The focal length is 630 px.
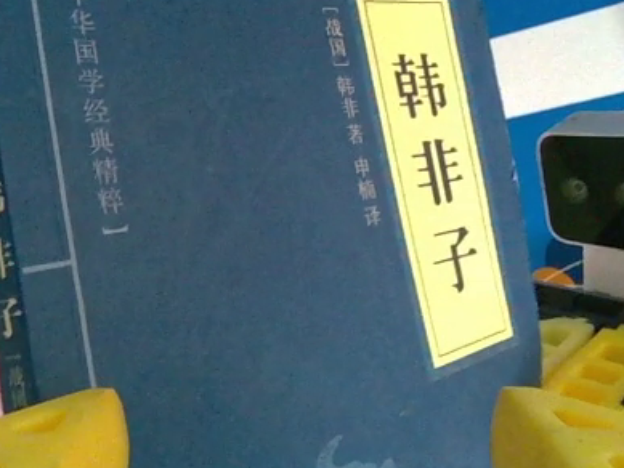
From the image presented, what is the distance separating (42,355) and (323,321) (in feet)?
0.184

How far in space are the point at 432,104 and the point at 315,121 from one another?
0.038 metres

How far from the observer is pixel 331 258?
0.445 ft

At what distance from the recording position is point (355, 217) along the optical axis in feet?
0.460

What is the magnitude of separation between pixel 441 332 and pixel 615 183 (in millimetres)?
94

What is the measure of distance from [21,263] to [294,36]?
7.2cm

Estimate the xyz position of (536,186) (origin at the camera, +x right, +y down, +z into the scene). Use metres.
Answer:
(0.288, -0.061, 0.813)

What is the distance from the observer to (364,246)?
142 mm

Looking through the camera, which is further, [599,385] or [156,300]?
[599,385]

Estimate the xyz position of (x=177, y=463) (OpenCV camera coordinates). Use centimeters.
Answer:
(-2.3, 3.9, 11.0)

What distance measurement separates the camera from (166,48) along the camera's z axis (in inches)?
4.49

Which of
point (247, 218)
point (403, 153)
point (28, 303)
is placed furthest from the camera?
point (403, 153)

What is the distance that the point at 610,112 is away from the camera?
8.40 inches

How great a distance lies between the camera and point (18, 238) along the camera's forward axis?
0.315ft

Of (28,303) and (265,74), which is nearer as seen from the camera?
(28,303)

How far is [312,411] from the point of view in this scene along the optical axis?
0.423 feet

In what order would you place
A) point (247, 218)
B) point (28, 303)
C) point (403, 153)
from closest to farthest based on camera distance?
point (28, 303)
point (247, 218)
point (403, 153)

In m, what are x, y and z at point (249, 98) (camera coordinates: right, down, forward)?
(-0.013, -0.027, 0.125)

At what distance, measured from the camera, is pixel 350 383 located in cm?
13.6

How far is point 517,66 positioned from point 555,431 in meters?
0.816

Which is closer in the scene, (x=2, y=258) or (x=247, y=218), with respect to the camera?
(x=2, y=258)

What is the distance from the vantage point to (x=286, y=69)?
13.1 centimetres
